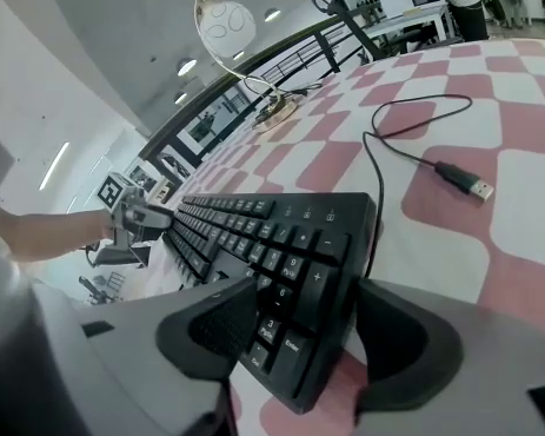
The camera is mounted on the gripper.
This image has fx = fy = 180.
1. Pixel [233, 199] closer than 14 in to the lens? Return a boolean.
true
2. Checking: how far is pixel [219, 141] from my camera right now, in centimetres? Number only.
103.2
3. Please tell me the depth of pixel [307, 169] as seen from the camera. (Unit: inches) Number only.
8.9
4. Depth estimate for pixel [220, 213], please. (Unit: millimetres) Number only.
223
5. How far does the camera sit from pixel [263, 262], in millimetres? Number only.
140
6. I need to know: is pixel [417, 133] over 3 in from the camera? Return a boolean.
true
